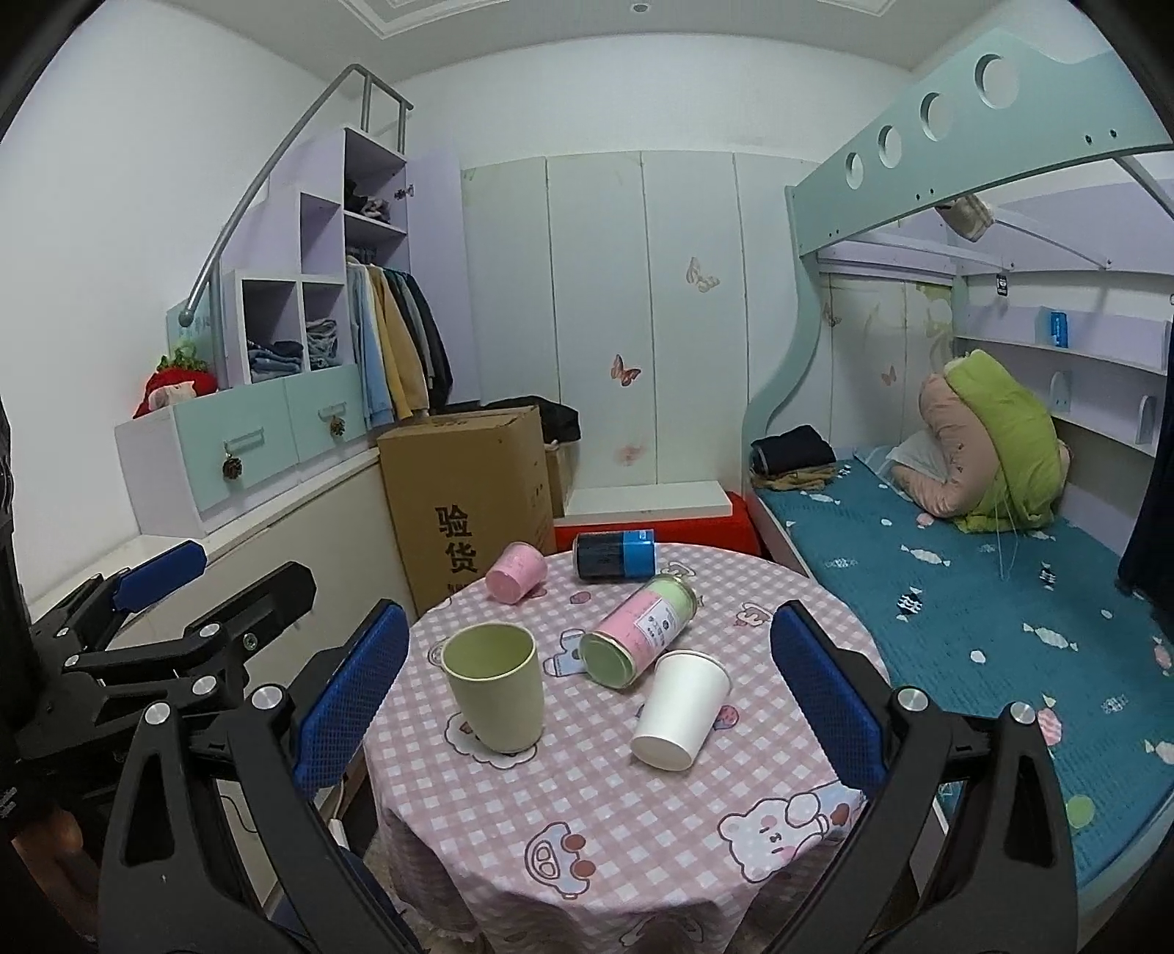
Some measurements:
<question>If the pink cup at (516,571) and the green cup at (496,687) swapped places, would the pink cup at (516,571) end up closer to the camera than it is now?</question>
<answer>yes</answer>
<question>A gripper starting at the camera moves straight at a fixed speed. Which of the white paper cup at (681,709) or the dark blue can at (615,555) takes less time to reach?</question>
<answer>the white paper cup</answer>
